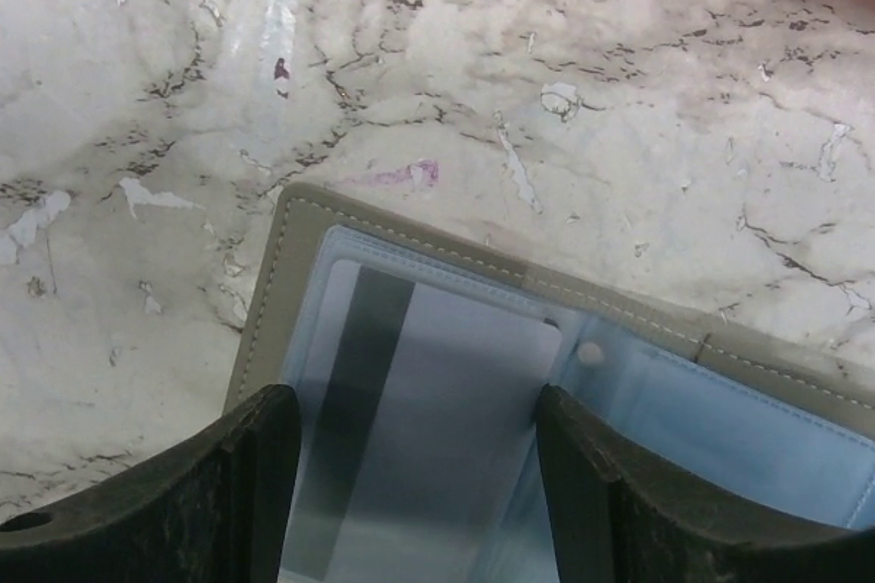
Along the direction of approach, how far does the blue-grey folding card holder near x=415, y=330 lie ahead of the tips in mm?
13
